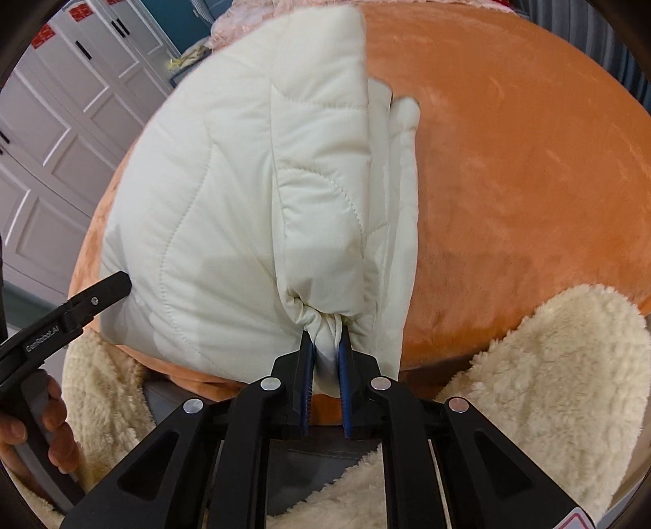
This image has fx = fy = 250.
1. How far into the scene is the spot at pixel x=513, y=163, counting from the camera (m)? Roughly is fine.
0.17 m
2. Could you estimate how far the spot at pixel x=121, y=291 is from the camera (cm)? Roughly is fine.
13 cm
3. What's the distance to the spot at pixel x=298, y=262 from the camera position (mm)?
97 mm
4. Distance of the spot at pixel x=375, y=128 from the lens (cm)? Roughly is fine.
12 cm
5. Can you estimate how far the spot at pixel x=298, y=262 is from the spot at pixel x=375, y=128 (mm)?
84 mm
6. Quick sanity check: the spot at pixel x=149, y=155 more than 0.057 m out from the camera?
yes
